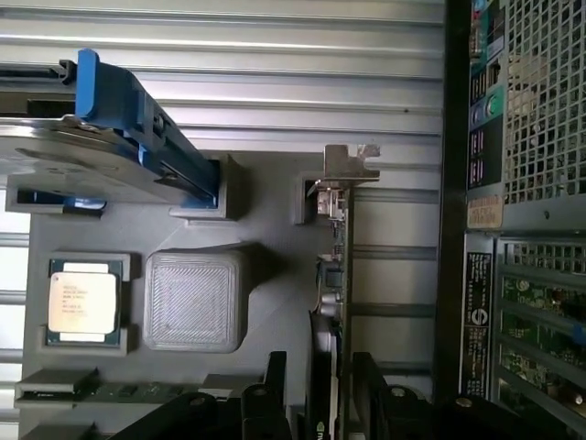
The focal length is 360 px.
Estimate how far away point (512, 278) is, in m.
0.22
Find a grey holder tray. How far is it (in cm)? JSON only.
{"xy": [275, 237], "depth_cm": 24.3}
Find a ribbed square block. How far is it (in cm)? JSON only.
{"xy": [194, 297], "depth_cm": 10.1}
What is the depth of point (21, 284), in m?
0.25
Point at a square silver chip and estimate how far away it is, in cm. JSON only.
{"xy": [84, 301], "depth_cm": 22.5}
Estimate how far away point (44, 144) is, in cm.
10.4
